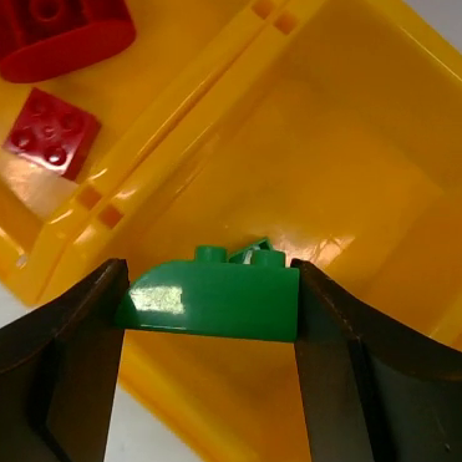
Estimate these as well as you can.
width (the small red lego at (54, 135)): 0.033 m
